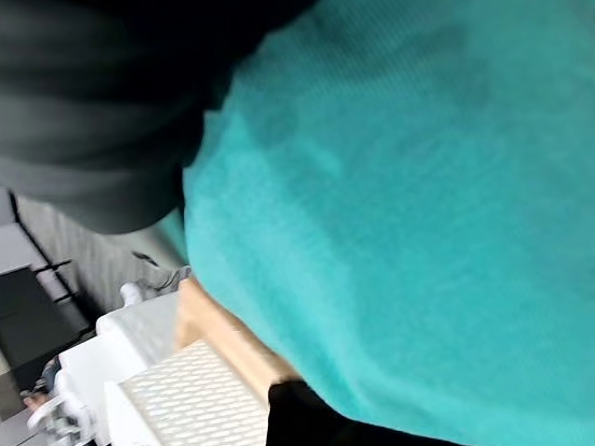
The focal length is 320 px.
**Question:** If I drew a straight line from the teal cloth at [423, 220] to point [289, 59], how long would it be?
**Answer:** Approx. 5.2 cm

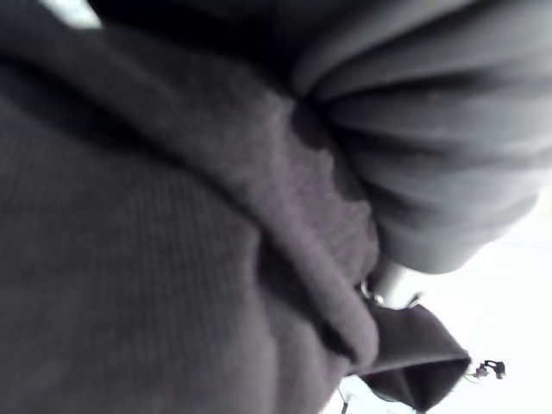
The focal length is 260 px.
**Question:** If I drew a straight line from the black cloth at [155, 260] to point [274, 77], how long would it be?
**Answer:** Approx. 5.0 cm

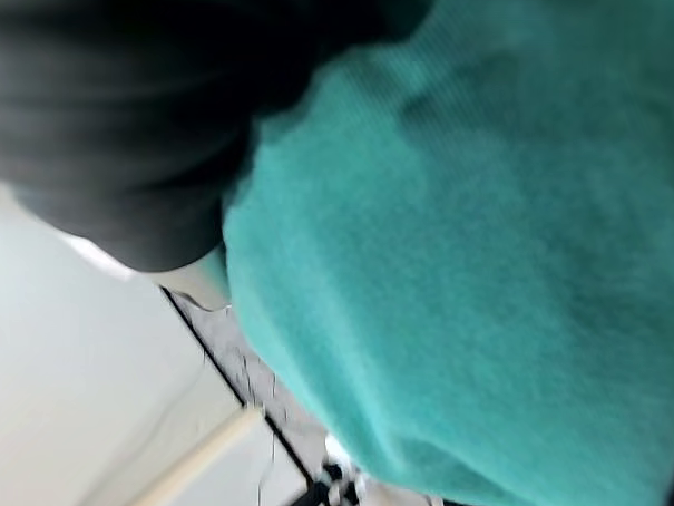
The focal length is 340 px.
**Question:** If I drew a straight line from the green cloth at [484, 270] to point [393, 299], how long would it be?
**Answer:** Approx. 2.2 cm

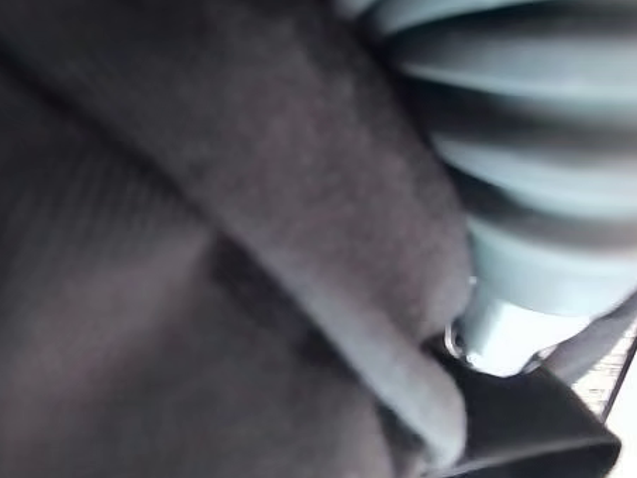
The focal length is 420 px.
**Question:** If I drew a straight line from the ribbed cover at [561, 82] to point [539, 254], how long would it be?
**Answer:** Approx. 3.4 cm

